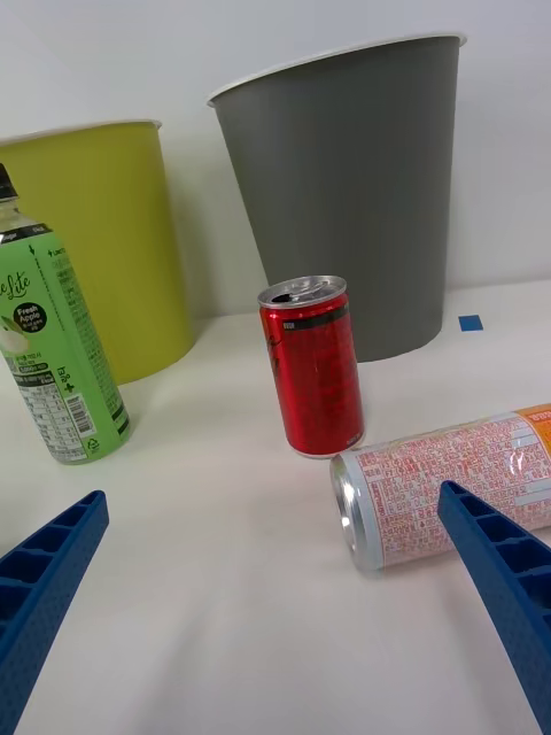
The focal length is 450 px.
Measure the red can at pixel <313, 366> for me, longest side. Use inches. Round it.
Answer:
~4 in
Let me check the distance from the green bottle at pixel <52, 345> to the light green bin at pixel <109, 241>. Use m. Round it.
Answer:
~0.14 m
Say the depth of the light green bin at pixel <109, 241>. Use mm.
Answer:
~394 mm
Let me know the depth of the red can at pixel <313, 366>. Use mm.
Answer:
~257 mm
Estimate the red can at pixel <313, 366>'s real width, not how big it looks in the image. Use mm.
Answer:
~51 mm
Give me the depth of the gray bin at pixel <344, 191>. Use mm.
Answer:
~332 mm
